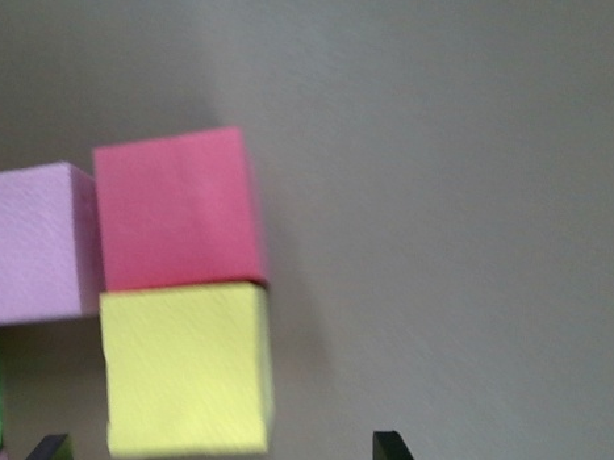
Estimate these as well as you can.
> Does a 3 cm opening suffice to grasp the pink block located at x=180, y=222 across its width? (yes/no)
no
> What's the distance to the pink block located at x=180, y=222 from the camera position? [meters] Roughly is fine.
0.19 m
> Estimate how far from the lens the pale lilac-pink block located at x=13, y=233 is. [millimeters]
192 mm
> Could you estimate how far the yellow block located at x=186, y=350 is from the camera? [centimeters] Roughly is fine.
18 cm
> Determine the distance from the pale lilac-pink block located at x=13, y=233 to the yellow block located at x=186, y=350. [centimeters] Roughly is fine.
8 cm
